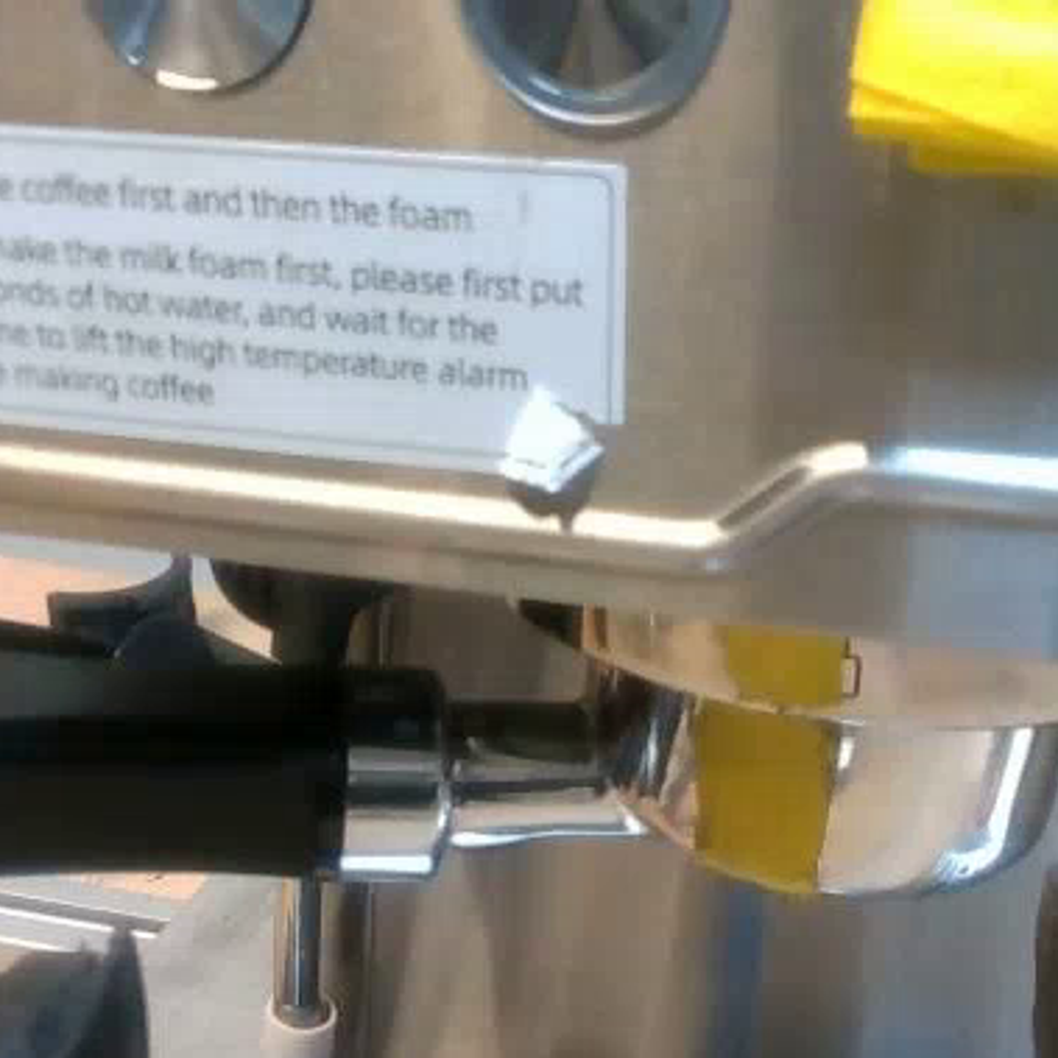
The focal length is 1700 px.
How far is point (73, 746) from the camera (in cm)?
20.2
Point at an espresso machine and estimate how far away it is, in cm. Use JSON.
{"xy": [970, 534], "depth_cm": 13.8}
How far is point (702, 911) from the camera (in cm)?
29.1
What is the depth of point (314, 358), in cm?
14.5
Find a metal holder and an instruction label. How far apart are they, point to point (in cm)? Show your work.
Metal holder: pixel (928, 805), depth ≈ 18.6 cm
Instruction label: pixel (216, 283), depth ≈ 14.5 cm
Difference in the image plane ≈ 8.3 cm
Depth difference = 18.6 − 14.5 = 4.1 cm
Straight-line distance = √(difference in the image plane² + depth difference²) = √(8.3² + 4.1²) = 9.3 cm
